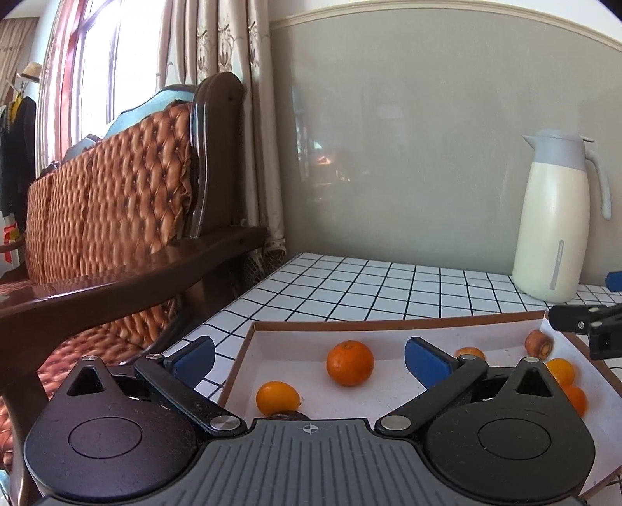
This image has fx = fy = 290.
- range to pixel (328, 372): 0.249 m
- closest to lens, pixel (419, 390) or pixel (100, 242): pixel (419, 390)
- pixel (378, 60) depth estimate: 0.471 m
